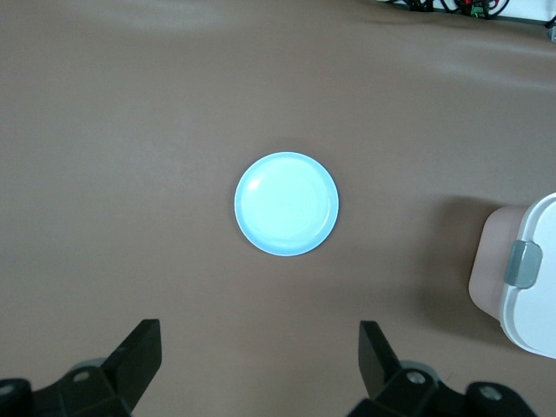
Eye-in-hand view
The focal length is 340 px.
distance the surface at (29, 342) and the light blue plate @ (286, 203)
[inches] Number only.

21.5

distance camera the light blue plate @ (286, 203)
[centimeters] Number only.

61.6

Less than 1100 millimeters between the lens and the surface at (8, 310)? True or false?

True

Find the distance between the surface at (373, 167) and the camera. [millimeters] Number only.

621

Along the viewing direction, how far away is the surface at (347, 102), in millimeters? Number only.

618

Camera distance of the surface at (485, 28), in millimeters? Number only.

616

